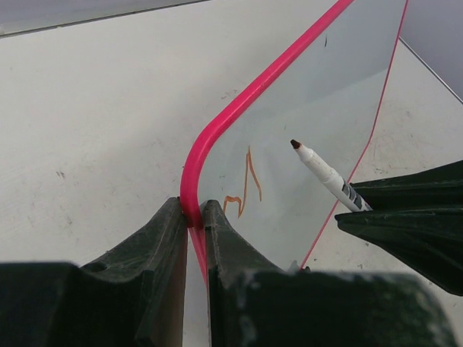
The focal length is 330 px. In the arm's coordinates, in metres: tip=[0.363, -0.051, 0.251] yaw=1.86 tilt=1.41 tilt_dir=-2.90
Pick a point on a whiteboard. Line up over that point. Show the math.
Whiteboard: at (311, 99)
Spot straight below the gripper: (194, 206)
Error right in the image ~ 0.076 m
Error up in the image ~ 0.085 m
Image right, in the arm's axes = (cos(yaw), sin(yaw)) = (cos(1.86), sin(1.86)) = (-0.285, 0.958)
Image up, in the arm's axes = (-sin(yaw), cos(yaw)) = (-0.958, -0.285)
Move = error right * image right + error up * image up = 0.076 * (-0.285, 0.958) + 0.085 * (-0.958, -0.285) = (-0.103, 0.049) m
New position = tip + move = (0.363, -0.051) + (-0.103, 0.049) = (0.260, -0.002) m
Length of the move = sqrt((-0.103)**2 + 0.049**2) = 0.114 m
Lined up already (within 0.02 m)? 0.114 >= 0.02, so no
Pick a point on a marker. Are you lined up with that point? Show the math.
Marker: at (329, 176)
Spot straight below the gripper: (194, 206)
Error right in the image ~ 0.069 m
Error up in the image ~ 0.022 m
Image right, in the arm's axes = (cos(yaw), sin(yaw)) = (cos(1.86), sin(1.86)) = (-0.285, 0.958)
Image up, in the arm's axes = (-sin(yaw), cos(yaw)) = (-0.958, -0.285)
Move = error right * image right + error up * image up = 0.069 * (-0.285, 0.958) + 0.022 * (-0.958, -0.285) = (-0.041, 0.060) m
New position = tip + move = (0.363, -0.051) + (-0.041, 0.060) = (0.322, 0.009) m
Length of the move = sqrt((-0.041)**2 + 0.060**2) = 0.073 m
Lined up (within 0.02 m)? 0.073 >= 0.02, so no
